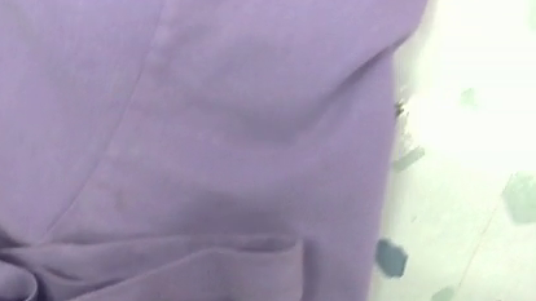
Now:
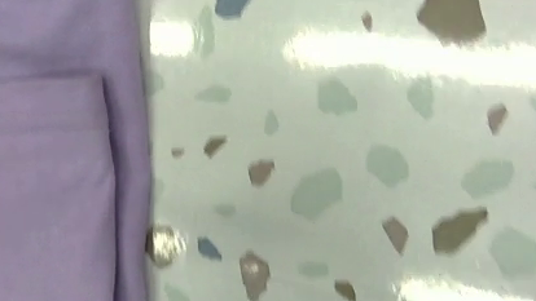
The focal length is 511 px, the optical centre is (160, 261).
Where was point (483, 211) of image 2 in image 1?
out of view
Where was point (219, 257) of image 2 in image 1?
out of view
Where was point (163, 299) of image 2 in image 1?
out of view
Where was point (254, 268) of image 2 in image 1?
out of view
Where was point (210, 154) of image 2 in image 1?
out of view
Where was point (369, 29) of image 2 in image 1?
out of view
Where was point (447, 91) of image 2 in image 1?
out of view
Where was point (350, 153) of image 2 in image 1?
out of view
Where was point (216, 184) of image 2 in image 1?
out of view
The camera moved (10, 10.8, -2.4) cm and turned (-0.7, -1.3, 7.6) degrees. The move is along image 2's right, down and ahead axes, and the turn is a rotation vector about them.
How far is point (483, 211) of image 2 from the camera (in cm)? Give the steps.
In image 1: out of view, so can't triangulate
Depth ~ 17.3 cm
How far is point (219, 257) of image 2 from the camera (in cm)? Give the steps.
In image 1: out of view, so can't triangulate
Depth ~ 20.9 cm
